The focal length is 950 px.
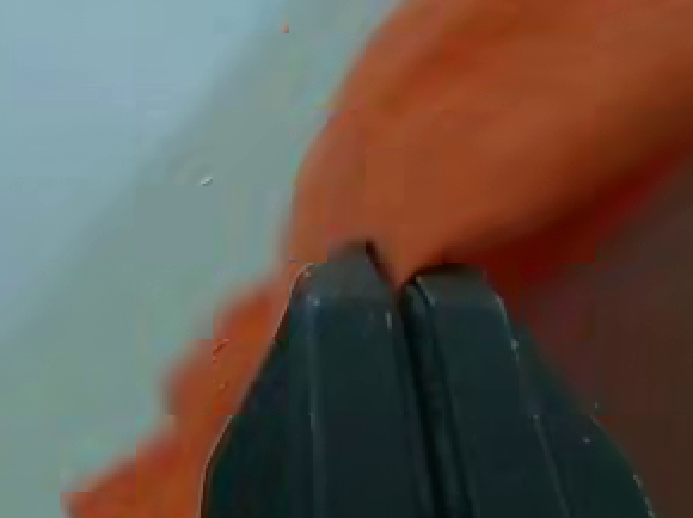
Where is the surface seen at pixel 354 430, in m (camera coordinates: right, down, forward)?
(0.001, 0.012, 0.067)

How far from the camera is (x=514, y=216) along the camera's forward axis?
0.10 metres

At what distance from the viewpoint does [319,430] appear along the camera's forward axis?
0.218ft

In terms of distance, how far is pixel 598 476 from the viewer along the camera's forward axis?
0.07m

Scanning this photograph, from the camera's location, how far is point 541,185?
0.10 metres

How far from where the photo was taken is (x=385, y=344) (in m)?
0.07

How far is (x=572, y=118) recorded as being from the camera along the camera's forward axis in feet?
0.35

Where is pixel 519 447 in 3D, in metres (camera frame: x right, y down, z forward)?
(0.012, 0.013, 0.068)

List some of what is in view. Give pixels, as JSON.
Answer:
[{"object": "fabric", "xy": [577, 58]}]

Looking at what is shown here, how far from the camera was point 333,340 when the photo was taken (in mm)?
74

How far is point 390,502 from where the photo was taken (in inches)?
2.48
